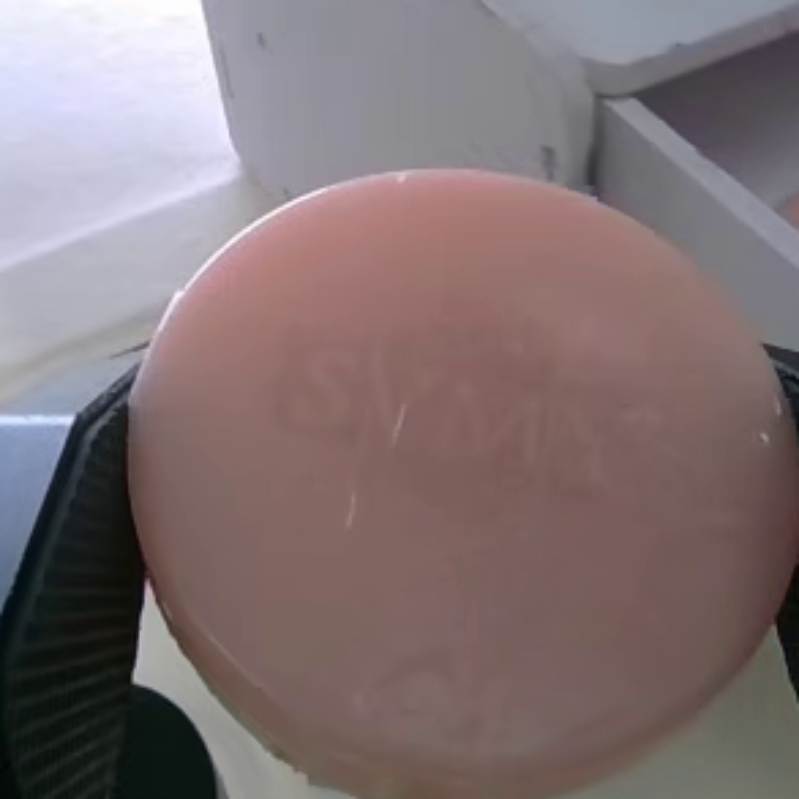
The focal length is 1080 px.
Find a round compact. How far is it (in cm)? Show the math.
Position in the image: (467, 475)
Endpoints: (262, 222), (655, 738)
Size in pixels = √((655 - 262)² + (738 - 222)²) = 649 px
Actual size ≈ 5.3 cm
Distance from the camera = focal length · actual size / size in pixels = 1080 · 5.3 / 649 = 8.8 cm
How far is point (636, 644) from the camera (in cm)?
8.0
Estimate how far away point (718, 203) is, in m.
0.150
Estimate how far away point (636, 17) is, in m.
0.176
